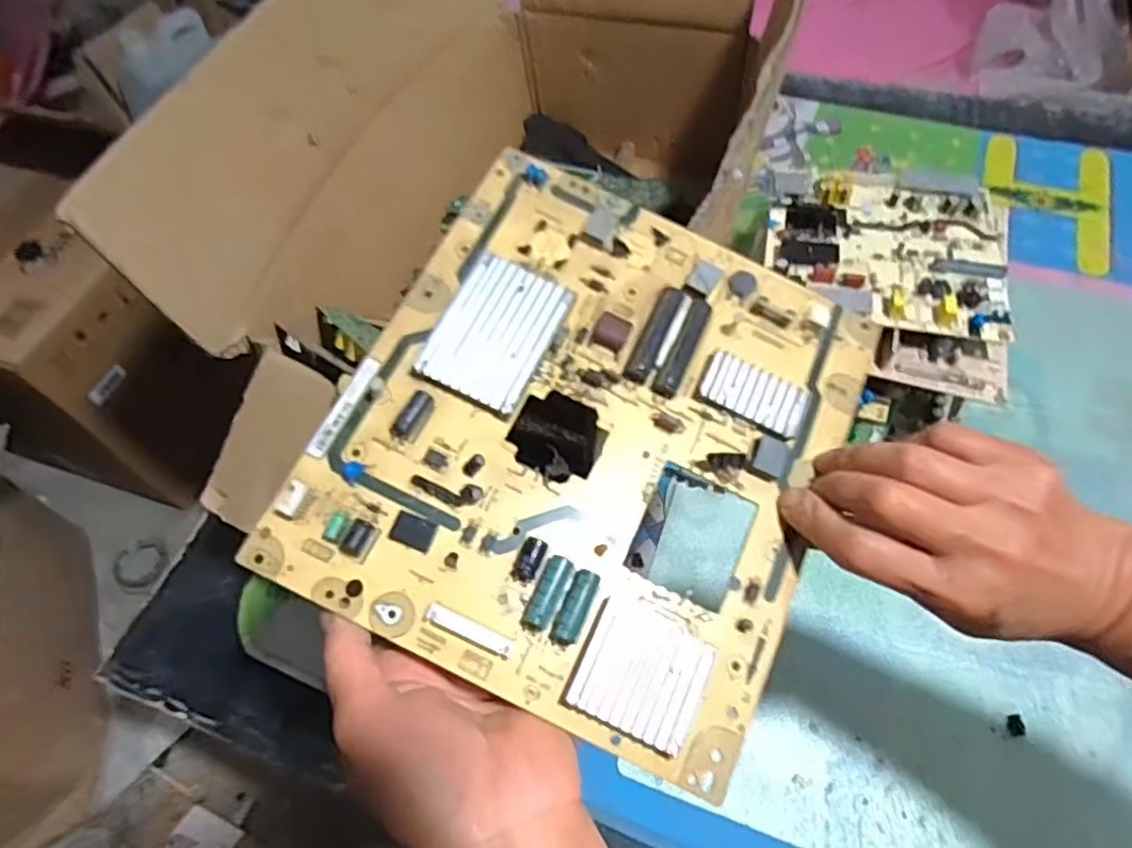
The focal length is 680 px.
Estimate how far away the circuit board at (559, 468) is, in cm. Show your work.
Edges: (327, 410), (782, 637)
Physical size ≈ 23.4 cm
Size in the image = √((782 − 327)² + (637 − 410)²) = 508 px
Depth = focal length × physical size / size in the image = 680 × 23.4 / 508 = 31.3 cm
